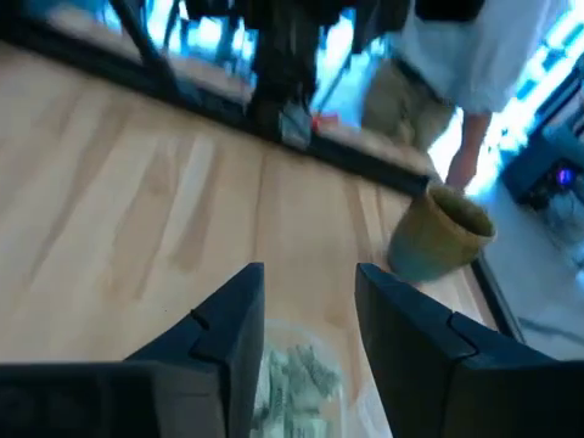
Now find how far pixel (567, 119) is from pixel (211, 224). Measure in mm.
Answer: 4104
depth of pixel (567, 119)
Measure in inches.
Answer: 139.7
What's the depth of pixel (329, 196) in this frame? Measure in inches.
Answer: 23.1
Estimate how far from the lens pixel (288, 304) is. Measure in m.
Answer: 0.409
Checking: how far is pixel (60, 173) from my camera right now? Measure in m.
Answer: 0.399
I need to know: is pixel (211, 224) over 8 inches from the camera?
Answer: Yes.
